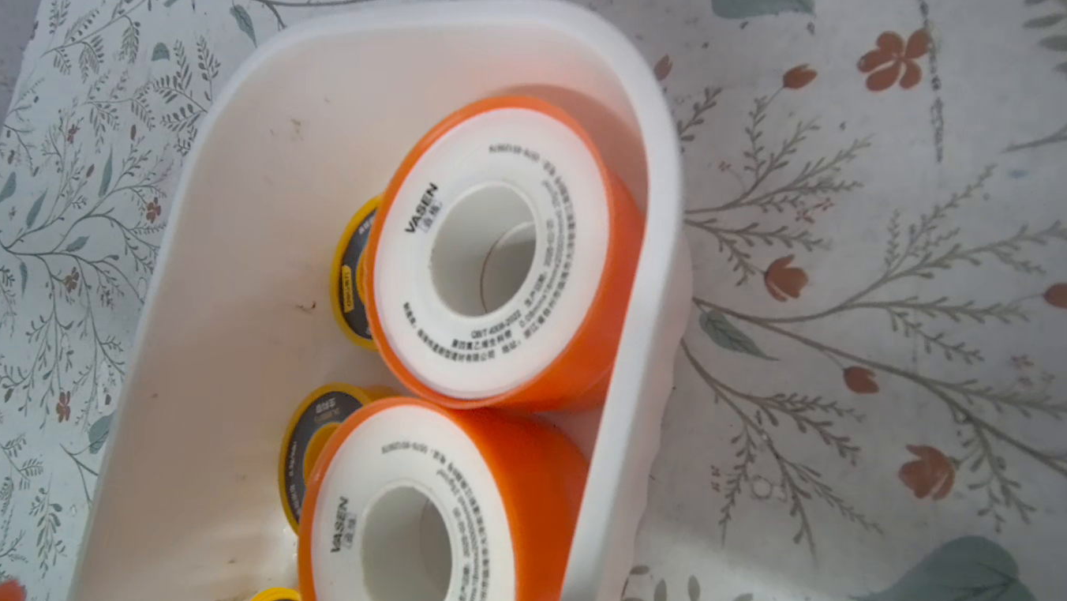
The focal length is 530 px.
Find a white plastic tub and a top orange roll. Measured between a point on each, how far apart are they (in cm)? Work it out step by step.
White plastic tub: pixel (350, 83), depth ≈ 16.0 cm
Top orange roll: pixel (508, 162), depth ≈ 13.1 cm
Gap across the image ≈ 6.0 cm
Depth gap = 16.0 − 13.1 = 2.9 cm
Distance = √(gap across the image² + depth gap²) = √(6.0² + 2.9²) = 6.7 cm
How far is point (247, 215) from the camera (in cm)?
17.6
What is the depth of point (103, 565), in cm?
16.6
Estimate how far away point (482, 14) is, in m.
0.123
